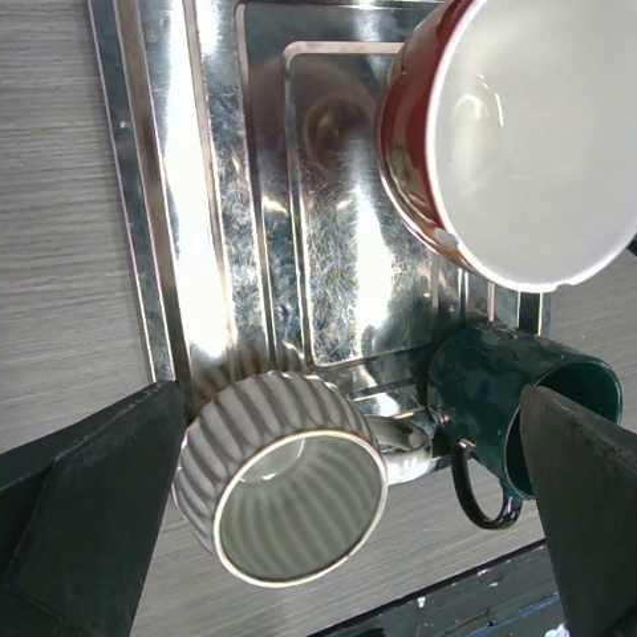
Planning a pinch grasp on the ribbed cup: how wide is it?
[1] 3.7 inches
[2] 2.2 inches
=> 1
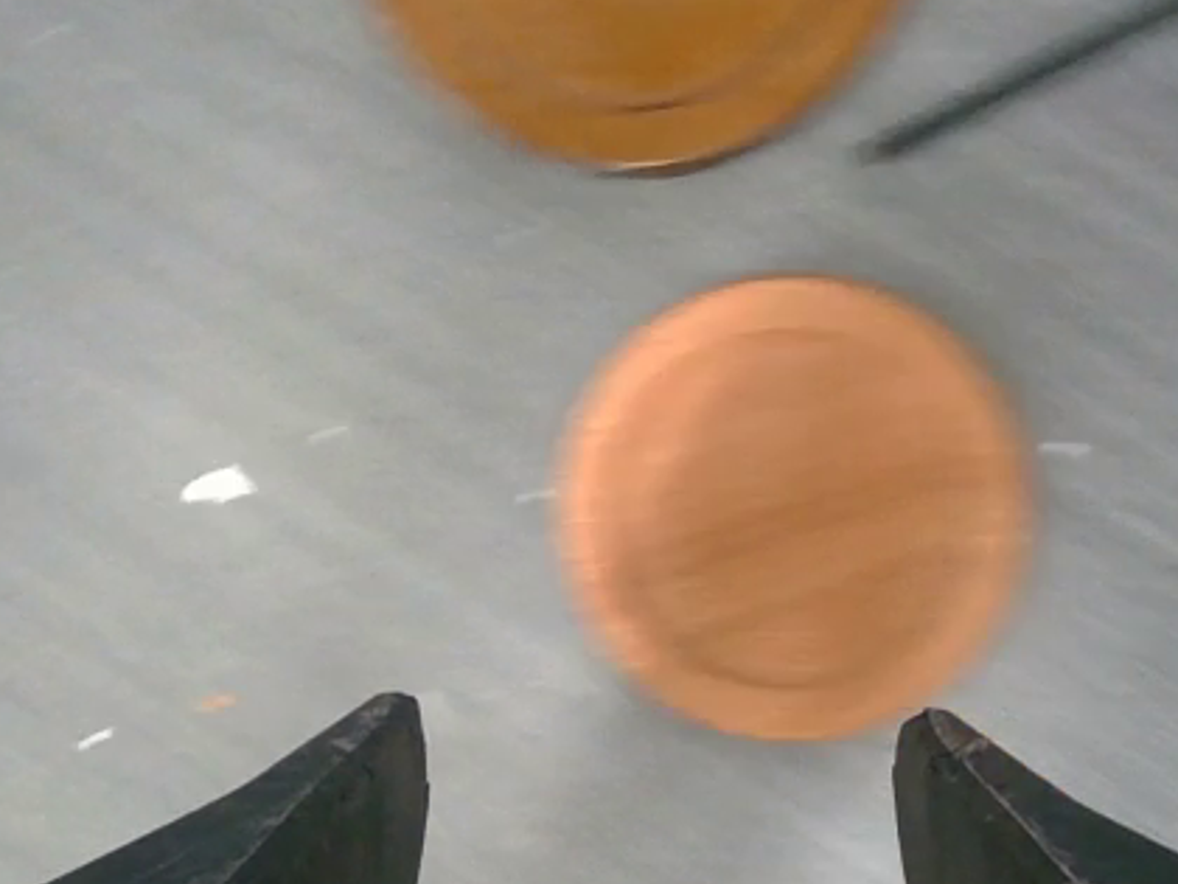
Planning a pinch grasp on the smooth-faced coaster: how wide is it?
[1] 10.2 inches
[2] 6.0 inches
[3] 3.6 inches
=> 3
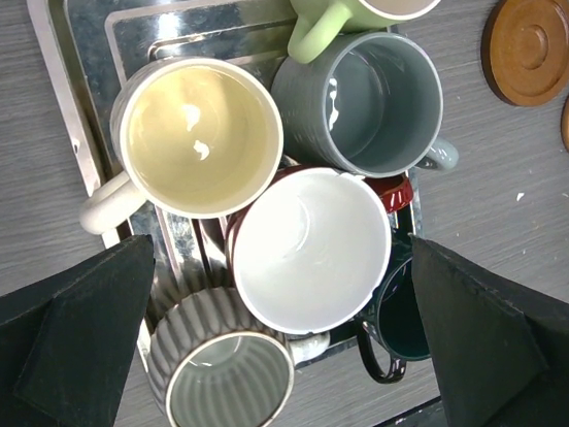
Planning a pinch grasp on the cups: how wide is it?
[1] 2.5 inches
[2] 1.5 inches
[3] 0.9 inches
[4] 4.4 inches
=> 4
